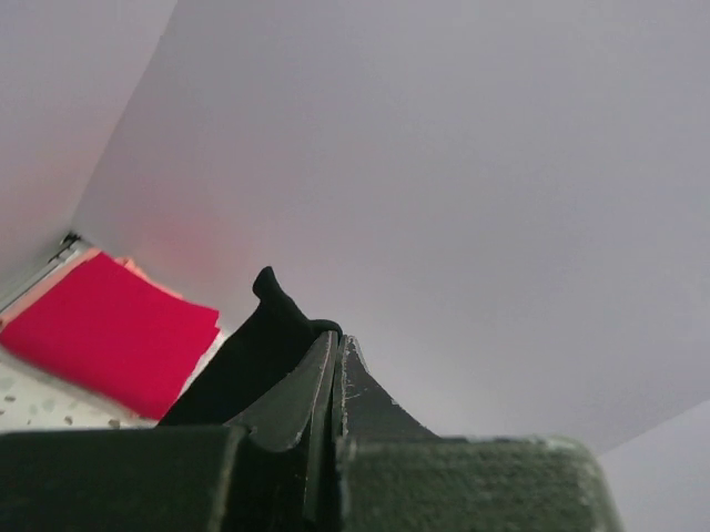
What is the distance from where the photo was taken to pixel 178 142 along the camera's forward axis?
65.2 cm

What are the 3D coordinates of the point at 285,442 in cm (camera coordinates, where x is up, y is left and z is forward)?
(-2.5, 1.1, 6.2)

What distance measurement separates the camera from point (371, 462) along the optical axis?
0.032 metres

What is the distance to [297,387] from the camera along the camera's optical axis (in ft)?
0.307

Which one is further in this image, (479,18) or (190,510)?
(479,18)

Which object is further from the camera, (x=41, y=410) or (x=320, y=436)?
(x=41, y=410)

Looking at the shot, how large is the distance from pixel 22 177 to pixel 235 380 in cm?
49.6

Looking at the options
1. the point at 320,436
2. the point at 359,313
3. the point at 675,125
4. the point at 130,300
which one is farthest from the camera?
the point at 359,313

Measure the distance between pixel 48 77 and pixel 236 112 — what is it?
9.74 inches

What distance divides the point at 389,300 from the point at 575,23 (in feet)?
1.611

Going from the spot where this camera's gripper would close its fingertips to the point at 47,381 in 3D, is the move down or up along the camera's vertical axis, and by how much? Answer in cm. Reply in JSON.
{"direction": "down", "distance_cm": 12.7}

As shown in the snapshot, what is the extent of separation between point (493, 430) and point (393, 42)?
0.804 m

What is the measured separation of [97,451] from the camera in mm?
32

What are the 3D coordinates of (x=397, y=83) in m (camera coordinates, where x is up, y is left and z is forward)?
(0.255, -0.049, 0.590)

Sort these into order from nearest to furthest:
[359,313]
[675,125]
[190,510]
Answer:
[190,510]
[675,125]
[359,313]

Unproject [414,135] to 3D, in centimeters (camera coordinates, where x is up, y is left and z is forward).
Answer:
(19.4, -7.6, 62.6)

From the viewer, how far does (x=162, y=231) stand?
0.736m

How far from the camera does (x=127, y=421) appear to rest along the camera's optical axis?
0.608m

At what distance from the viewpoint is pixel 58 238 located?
73.1cm

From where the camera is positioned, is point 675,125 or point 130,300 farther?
point 130,300

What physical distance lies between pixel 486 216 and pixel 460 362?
31.7cm

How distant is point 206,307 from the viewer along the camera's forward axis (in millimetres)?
758

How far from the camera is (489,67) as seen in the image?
570 mm

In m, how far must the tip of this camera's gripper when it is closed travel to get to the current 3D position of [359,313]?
0.656

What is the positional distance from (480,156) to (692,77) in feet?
0.922

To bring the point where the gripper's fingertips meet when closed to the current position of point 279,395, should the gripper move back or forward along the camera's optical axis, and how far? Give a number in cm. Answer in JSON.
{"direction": "back", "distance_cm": 5.8}

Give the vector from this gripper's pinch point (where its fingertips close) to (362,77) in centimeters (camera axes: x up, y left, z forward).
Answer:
(28.7, -0.8, 43.9)
